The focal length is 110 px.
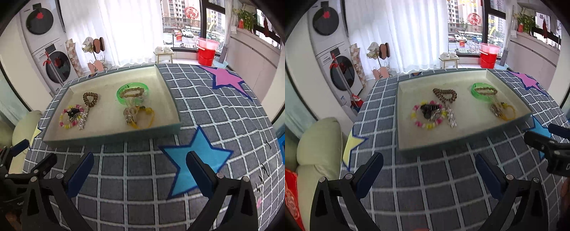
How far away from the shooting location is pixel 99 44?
123.3 centimetres

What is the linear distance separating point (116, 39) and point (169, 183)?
5.968ft

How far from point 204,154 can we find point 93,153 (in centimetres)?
18.8

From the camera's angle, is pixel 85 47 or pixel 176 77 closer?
pixel 176 77

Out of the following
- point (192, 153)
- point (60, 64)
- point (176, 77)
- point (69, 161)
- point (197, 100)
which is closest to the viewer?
point (192, 153)

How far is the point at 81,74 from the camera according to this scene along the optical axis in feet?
5.264

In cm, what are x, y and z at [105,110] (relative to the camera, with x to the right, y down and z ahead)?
(-7.5, -2.4, 23.4)

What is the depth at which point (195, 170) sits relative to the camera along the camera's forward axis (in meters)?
0.080

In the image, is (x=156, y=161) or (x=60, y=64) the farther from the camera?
(x=60, y=64)

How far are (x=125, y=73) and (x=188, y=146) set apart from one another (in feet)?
0.814

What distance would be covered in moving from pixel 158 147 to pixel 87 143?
0.123 m

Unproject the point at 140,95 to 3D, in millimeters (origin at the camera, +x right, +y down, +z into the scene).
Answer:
(3, -53, 220)

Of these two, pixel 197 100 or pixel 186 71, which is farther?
pixel 186 71

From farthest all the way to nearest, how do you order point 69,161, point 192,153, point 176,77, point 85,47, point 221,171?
point 85,47 → point 176,77 → point 69,161 → point 221,171 → point 192,153

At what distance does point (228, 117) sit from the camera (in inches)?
7.00

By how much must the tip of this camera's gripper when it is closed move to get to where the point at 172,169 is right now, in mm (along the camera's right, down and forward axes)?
(47, 34, 16)

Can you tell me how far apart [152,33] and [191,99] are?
5.212 feet

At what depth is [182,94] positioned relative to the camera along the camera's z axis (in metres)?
0.238

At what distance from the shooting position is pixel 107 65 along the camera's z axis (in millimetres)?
1670

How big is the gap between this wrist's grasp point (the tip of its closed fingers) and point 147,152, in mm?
42

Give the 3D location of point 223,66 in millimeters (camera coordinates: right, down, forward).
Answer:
(1416, -920, 1257)

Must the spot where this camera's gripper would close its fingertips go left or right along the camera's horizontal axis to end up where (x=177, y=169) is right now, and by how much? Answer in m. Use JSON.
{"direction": "right", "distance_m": 0.054}

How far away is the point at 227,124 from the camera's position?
0.170 m

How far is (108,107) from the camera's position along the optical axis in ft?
0.785

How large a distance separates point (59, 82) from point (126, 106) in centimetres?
118.9

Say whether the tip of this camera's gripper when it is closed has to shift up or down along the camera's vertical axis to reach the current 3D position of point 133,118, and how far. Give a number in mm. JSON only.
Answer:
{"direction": "up", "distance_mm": 42}

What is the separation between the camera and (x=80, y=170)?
0.073 metres
